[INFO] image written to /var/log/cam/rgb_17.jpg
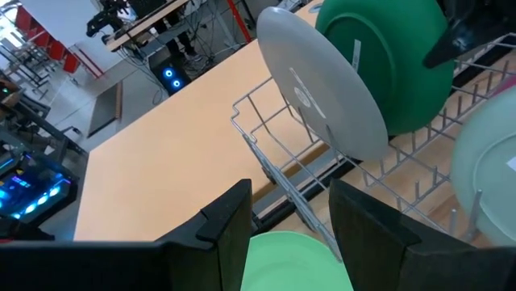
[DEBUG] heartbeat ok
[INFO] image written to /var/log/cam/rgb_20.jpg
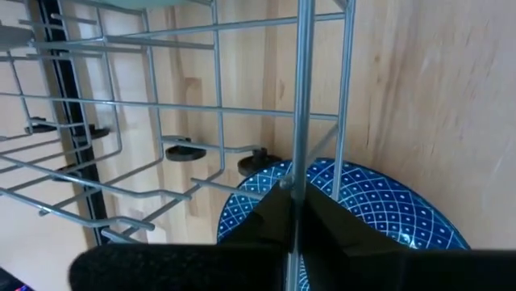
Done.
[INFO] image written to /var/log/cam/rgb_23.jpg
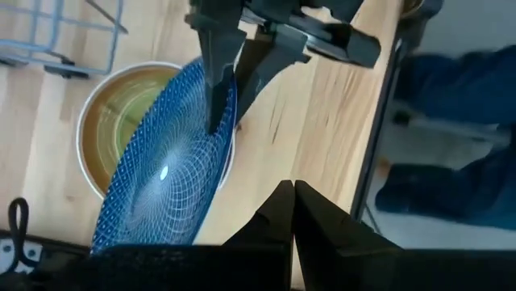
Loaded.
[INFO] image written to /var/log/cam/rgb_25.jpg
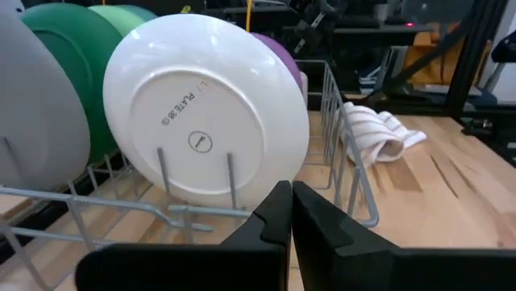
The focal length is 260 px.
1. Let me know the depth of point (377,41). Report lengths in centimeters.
123 cm
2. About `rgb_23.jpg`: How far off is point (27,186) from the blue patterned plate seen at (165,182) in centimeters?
30 cm
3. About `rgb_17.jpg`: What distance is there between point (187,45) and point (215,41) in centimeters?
36 cm
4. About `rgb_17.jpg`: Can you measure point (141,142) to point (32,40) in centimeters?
598 cm
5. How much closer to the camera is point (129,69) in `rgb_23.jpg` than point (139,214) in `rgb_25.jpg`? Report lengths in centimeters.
6 cm
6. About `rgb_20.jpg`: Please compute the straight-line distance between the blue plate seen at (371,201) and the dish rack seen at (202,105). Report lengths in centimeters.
20 cm
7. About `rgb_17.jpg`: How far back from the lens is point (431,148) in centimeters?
44 cm
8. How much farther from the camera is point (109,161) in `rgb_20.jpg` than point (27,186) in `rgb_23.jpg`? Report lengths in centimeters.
6 cm
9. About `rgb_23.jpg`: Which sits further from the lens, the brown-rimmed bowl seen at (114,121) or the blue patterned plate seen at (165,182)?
The brown-rimmed bowl
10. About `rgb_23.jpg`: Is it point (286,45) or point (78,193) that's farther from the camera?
Point (78,193)
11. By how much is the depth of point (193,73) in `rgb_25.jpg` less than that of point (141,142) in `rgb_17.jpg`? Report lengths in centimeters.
70 cm
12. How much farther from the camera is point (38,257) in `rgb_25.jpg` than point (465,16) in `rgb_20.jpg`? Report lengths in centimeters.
14 cm
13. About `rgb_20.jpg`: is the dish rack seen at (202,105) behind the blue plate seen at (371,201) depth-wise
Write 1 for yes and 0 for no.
1
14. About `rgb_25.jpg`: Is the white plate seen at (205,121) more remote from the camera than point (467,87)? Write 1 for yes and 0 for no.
0
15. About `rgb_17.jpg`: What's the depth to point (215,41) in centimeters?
328 cm
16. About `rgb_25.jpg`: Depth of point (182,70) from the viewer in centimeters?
24 cm
